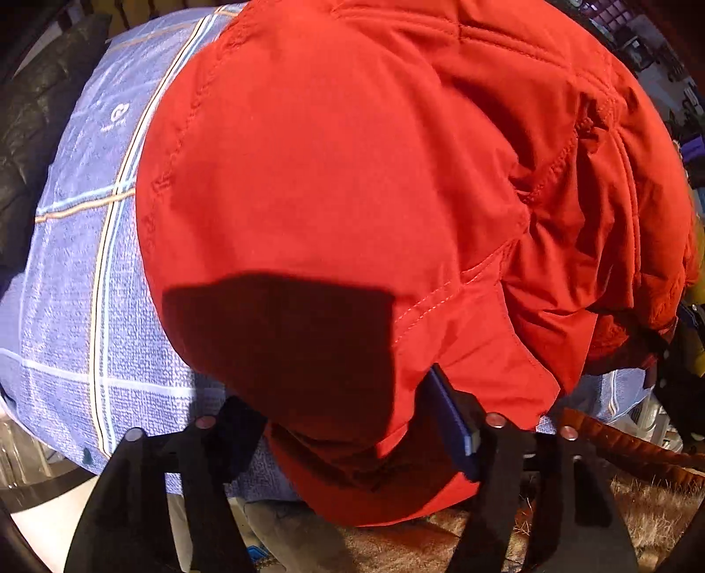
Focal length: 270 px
- the spot at pixel (433, 193) camera depth: 7.2 cm.
- distance camera to the spot at pixel (534, 168): 8.2 cm.
- the spot at pixel (518, 176) z-depth: 8.8 cm.
- depth reading for the spot at pixel (441, 355): 11.3 cm.
- the spot at pixel (449, 444) to the spot at pixel (433, 193) straight line: 8.0 cm.
- depth reading for the spot at pixel (449, 444): 7.7 cm.
- distance camera to the spot at pixel (534, 209): 10.3 cm.
- the spot at pixel (536, 398) camera depth: 14.3 cm.
